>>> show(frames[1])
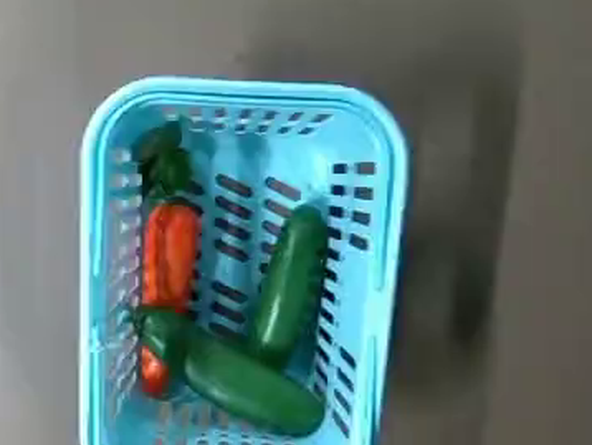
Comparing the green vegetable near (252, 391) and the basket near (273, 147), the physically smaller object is the green vegetable.
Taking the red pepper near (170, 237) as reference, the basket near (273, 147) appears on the right side in the photo.
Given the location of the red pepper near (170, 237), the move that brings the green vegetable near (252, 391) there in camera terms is 6 centimetres left, 12 centimetres up and 1 centimetre forward.
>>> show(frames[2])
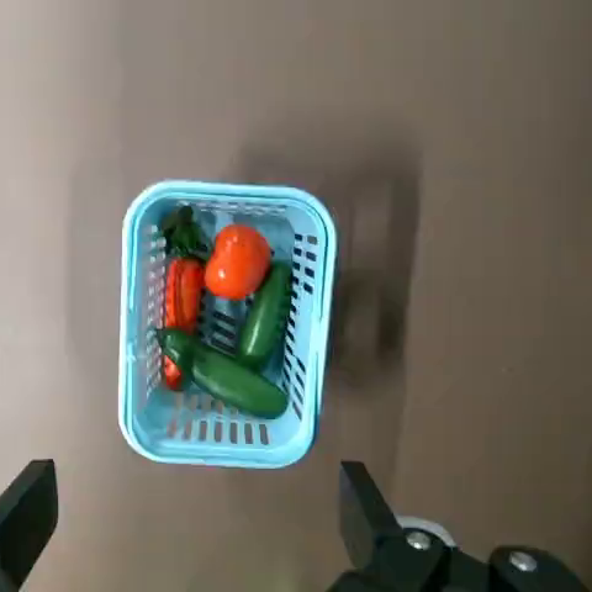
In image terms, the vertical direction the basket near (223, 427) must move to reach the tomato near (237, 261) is up.
